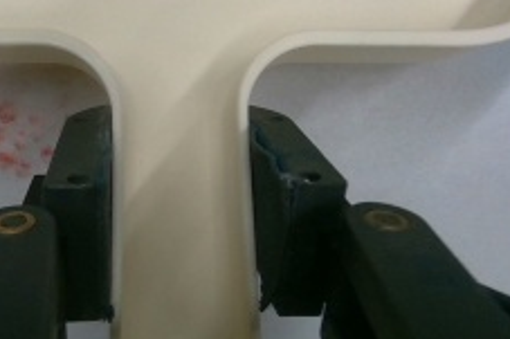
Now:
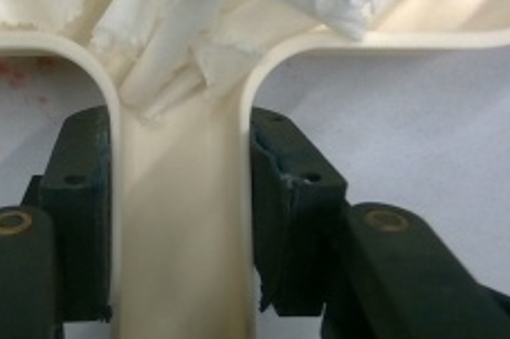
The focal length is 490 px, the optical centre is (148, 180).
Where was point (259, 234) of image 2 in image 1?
on the gripper
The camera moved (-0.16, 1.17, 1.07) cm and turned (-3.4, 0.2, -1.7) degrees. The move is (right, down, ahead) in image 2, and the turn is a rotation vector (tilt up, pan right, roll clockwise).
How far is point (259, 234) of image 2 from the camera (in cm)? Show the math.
Same point in image 1: it moves with the camera, so can't triangulate
Depth ≈ 8.3 cm
